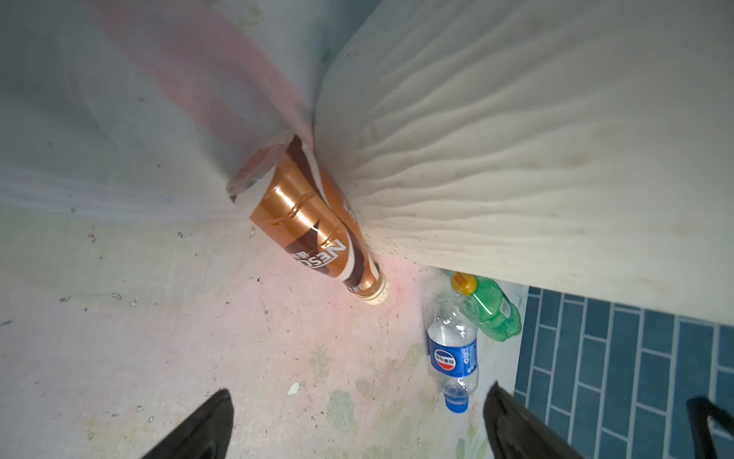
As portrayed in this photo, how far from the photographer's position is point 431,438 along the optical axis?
0.376m

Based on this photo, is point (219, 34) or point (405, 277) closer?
point (219, 34)

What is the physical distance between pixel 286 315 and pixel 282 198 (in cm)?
11.0

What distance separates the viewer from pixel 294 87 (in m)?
0.220

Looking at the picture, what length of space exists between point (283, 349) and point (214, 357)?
0.054m

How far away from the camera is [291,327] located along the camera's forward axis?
0.230 metres

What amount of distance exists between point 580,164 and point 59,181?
0.248 m

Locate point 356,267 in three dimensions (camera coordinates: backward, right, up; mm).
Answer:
(-216, -1, -13)

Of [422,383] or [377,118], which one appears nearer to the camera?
[377,118]

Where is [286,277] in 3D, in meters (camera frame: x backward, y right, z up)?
(-0.225, -0.062, -0.022)

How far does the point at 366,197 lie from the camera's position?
0.649ft

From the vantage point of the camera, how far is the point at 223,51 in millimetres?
187

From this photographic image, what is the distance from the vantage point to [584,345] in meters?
0.547

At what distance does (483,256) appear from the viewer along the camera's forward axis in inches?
6.13

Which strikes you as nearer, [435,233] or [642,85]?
[642,85]

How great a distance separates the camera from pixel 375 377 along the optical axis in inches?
11.74

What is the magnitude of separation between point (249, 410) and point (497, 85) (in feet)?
0.844
